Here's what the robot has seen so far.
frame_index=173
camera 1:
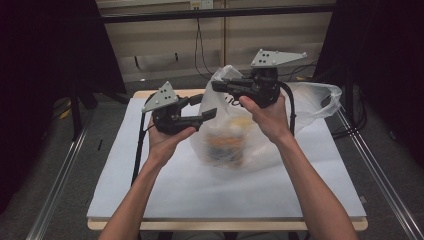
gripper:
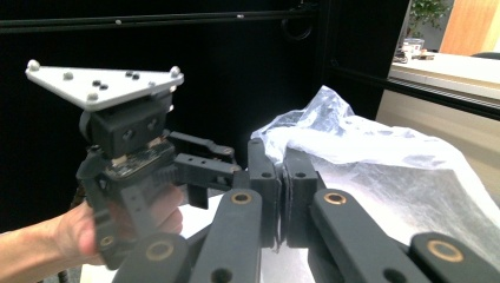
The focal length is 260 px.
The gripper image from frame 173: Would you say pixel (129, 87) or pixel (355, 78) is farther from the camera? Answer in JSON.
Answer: {"estimate": "pixel (355, 78)"}
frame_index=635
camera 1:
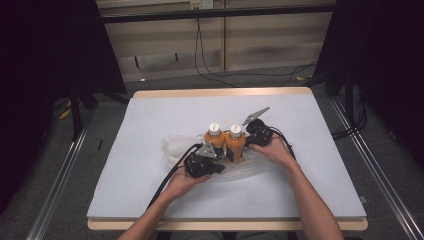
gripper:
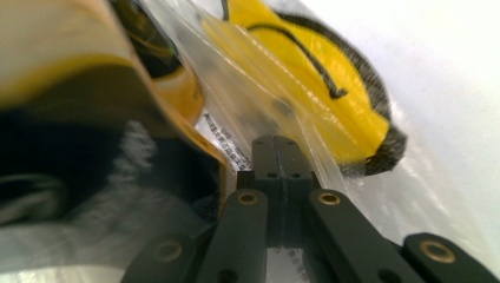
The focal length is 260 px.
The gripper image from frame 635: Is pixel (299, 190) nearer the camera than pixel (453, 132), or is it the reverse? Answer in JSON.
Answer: {"estimate": "pixel (299, 190)"}
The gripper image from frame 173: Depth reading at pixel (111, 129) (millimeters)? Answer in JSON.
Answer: {"estimate_mm": 152}
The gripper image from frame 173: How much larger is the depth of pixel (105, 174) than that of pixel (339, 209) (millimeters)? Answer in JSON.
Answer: {"estimate_mm": 97}
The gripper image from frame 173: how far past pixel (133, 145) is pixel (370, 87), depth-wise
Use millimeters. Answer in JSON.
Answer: {"estimate_mm": 1174}
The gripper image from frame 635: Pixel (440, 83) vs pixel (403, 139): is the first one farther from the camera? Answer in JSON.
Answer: {"estimate": true}
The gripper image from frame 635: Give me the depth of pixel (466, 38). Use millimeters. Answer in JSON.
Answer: {"estimate_mm": 139}
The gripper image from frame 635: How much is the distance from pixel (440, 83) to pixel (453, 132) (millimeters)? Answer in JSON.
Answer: {"estimate_mm": 28}
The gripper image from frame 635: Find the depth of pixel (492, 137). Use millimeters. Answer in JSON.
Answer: {"estimate_mm": 116}
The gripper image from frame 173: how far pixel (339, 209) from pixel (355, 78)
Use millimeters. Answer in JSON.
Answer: {"estimate_mm": 1463}
